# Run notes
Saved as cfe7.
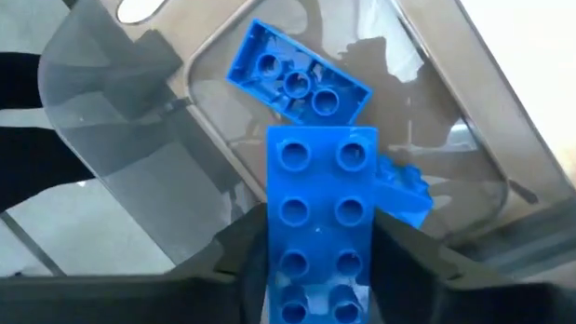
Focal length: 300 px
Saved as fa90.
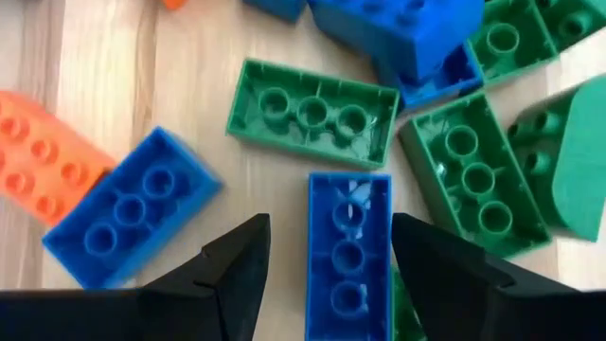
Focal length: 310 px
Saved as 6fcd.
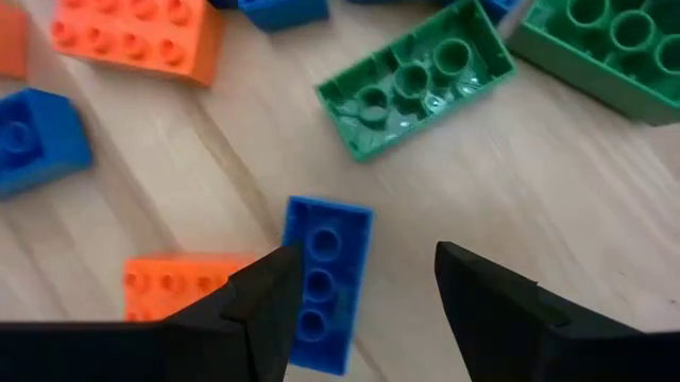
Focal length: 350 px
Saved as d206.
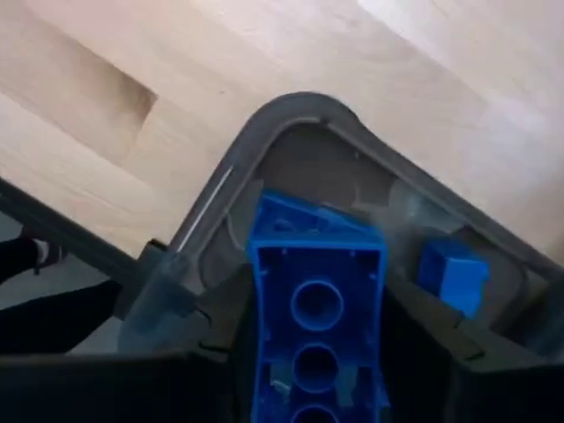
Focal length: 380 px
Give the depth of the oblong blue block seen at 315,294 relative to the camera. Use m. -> 0.089
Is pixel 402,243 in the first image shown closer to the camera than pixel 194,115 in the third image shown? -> yes
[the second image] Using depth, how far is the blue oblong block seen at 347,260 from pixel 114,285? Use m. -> 0.091
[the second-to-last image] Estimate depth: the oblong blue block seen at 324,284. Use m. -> 0.130
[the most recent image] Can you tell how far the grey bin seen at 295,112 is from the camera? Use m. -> 0.201
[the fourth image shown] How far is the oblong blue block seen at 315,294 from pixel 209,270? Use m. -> 0.148
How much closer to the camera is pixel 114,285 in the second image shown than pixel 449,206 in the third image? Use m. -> 0.023
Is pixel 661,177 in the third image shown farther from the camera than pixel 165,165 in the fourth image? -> no
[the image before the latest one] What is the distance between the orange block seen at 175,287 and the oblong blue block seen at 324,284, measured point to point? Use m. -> 0.061
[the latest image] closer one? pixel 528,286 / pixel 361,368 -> pixel 361,368
